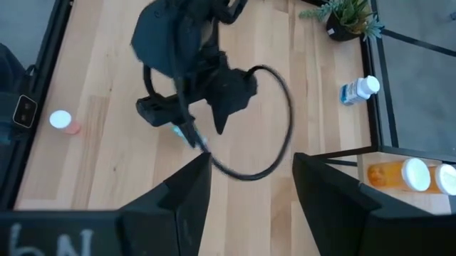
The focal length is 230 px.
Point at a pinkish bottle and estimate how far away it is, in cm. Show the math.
Location: (62, 121)
Opposite edges: (61, 130), (69, 113)
Size in pixels = √((69 - 61)² + (130 - 113)²) = 19 px
Physical size ≈ 2.6 cm
Depth = focal length · physical size / size in pixels = 230 · 2.6 / 19 = 31.5 cm
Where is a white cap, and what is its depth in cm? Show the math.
Location: (415, 171)
Opposite edges: (416, 158), (416, 190)
Size in pixels = 190 - 158 = 32 px
Physical size ≈ 4.5 cm
Depth = focal length · physical size / size in pixels = 230 · 4.5 / 32 = 32.3 cm
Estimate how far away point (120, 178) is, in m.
0.393
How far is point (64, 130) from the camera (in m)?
0.351
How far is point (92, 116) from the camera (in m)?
0.403
